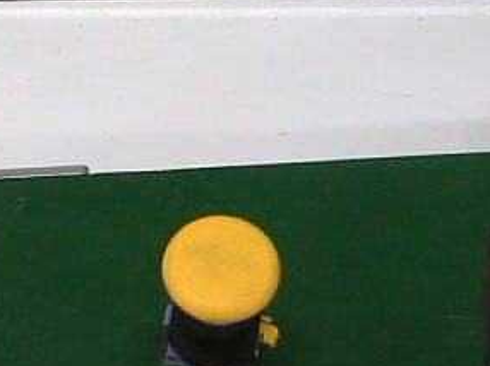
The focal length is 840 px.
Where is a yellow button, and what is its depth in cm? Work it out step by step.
Location: (220, 262)
Endpoints: (163, 270), (281, 270)
Span in pixels = 281 - 163 = 118 px
True span ≈ 3.9 cm
Distance = focal length · true span / span in pixels = 840 · 3.9 / 118 = 27.8 cm
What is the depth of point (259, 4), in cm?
55.4
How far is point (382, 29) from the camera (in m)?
0.544
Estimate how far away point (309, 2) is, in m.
0.558
